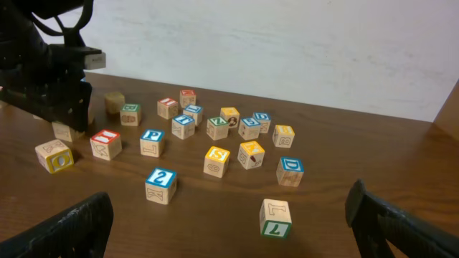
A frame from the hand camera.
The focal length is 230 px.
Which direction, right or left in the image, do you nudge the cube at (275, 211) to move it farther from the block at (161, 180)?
right

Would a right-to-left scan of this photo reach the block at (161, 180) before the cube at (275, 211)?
no

